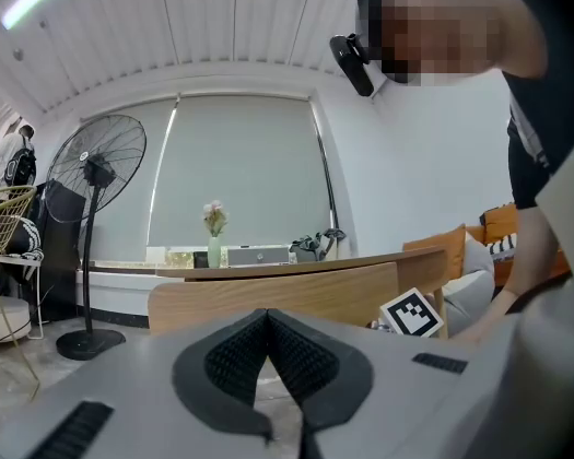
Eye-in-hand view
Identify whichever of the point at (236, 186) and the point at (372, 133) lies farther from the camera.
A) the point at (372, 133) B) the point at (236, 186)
A) the point at (372, 133)

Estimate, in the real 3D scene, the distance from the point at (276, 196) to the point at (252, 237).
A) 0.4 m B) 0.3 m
A) 0.4 m

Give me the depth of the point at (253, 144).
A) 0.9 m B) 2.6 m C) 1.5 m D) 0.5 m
C) 1.5 m

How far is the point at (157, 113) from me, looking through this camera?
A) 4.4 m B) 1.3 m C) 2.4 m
B) 1.3 m

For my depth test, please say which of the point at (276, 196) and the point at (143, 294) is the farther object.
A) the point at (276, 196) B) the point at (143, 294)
A) the point at (276, 196)

